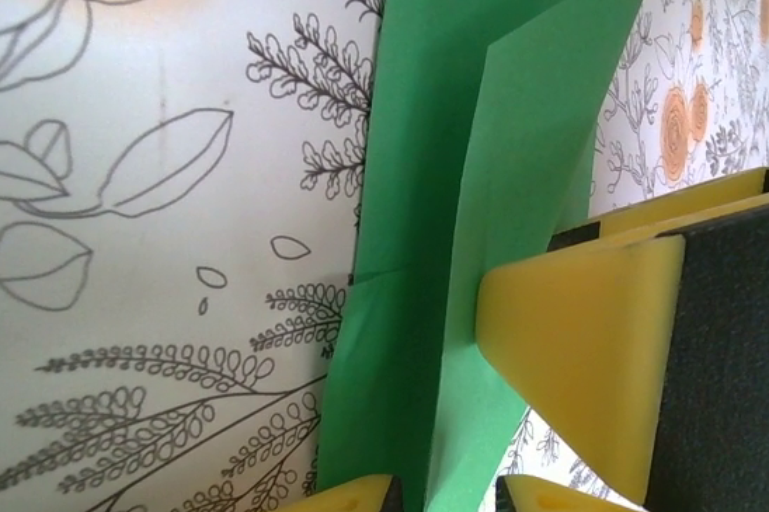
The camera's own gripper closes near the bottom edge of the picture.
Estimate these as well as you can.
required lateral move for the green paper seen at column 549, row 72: Right.
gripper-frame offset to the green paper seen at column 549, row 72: Right by 1.9 cm, up by 6.5 cm and forward by 4.2 cm.
